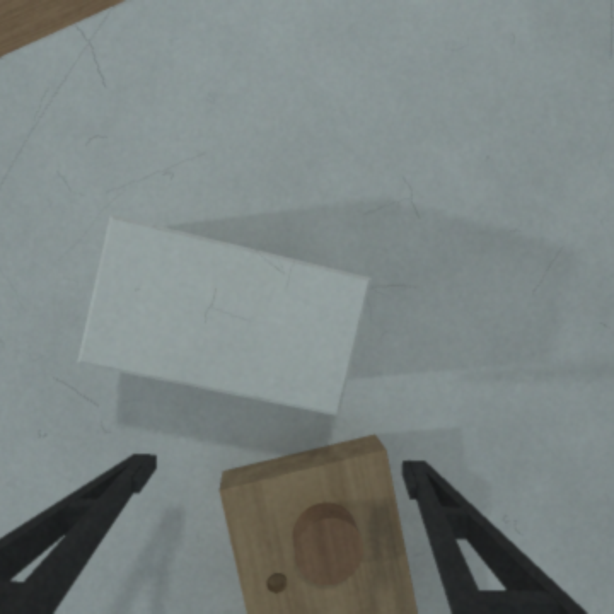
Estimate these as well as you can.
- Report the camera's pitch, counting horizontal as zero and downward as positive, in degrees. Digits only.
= 83
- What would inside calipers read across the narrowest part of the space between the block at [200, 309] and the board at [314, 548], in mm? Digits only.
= 26
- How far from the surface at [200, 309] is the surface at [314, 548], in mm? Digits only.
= 91
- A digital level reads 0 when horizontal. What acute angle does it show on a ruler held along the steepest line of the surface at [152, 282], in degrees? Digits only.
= 0
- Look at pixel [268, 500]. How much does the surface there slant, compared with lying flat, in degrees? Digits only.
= 0
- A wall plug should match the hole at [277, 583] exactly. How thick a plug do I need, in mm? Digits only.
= 8
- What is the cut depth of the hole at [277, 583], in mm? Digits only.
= 5
